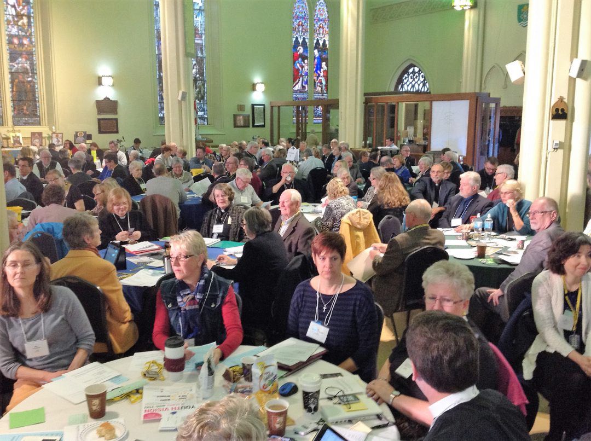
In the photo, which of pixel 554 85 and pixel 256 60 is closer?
pixel 554 85

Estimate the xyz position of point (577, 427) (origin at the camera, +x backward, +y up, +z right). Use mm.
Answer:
(-2918, -1125, 1536)

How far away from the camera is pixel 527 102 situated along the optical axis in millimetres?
6668

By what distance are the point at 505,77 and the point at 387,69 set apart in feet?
16.9

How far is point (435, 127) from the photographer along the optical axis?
13.1m

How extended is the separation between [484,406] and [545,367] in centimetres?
169

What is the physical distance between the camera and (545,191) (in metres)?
6.61

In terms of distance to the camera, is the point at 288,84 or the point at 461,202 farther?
the point at 288,84

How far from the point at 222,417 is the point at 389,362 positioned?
1385mm

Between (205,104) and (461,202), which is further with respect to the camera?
(205,104)

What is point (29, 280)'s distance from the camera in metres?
2.73

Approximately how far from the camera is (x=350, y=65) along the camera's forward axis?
1393 centimetres

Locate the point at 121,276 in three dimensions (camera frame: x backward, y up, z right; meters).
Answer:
(-4.13, -0.43, -1.34)

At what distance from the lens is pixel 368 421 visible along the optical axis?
2141 mm

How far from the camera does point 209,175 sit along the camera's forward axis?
9141mm

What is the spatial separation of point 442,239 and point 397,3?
54.4ft

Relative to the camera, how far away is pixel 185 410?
2.18 m

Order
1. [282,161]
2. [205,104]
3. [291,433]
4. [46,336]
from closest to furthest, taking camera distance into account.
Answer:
1. [291,433]
2. [46,336]
3. [282,161]
4. [205,104]

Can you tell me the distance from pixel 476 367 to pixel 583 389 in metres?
1.65

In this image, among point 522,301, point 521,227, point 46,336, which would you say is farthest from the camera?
point 521,227

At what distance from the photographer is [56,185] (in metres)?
5.15

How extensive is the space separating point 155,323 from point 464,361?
1.85 m

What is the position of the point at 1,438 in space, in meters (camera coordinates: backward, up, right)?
(-2.01, -0.82, -1.10)
